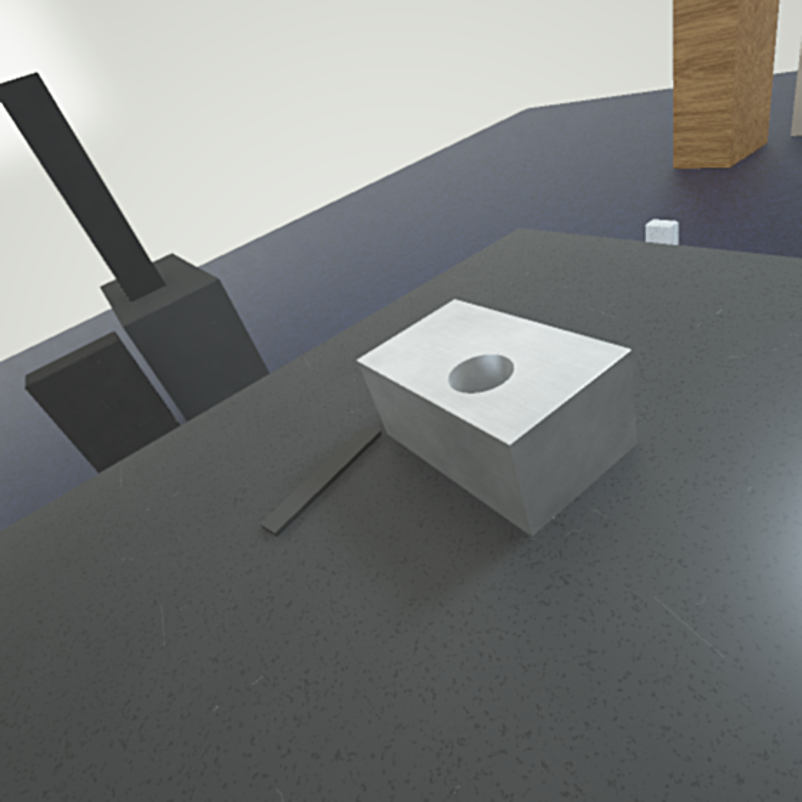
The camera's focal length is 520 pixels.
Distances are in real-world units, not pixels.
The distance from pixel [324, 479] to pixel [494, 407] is 155mm.
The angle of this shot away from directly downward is 57 degrees.
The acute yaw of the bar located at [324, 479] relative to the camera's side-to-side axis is 50 degrees.
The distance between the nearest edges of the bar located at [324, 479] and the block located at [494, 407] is 4mm.
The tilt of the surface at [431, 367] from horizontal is 0 degrees.
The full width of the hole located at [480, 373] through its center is 40mm.
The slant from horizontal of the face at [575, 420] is 90 degrees.
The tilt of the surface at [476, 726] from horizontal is 0 degrees.
